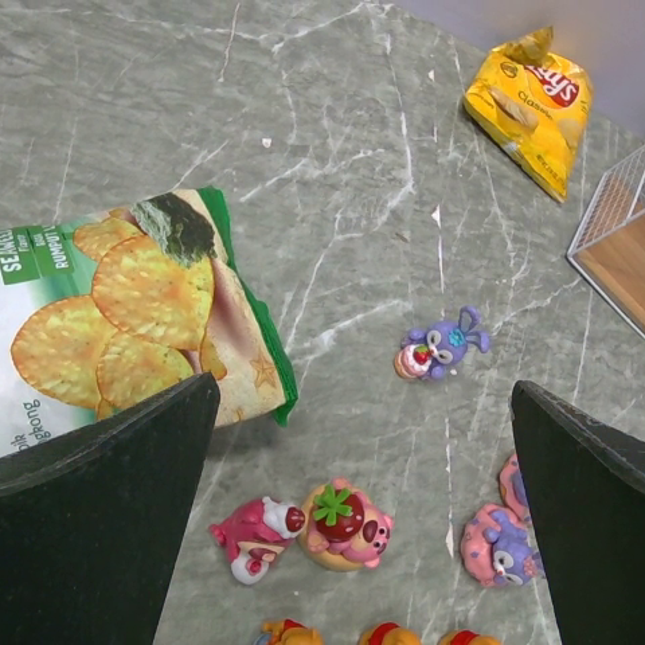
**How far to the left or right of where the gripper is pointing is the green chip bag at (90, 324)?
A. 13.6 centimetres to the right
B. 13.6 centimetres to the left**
B

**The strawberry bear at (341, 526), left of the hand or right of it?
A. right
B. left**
B

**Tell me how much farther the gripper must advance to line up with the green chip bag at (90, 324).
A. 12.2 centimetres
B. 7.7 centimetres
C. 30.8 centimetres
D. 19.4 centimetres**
B

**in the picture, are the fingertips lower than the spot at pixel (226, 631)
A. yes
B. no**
B

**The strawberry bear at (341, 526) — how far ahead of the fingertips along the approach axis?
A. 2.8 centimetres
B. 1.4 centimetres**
A

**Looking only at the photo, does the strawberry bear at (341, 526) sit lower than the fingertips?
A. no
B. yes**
B

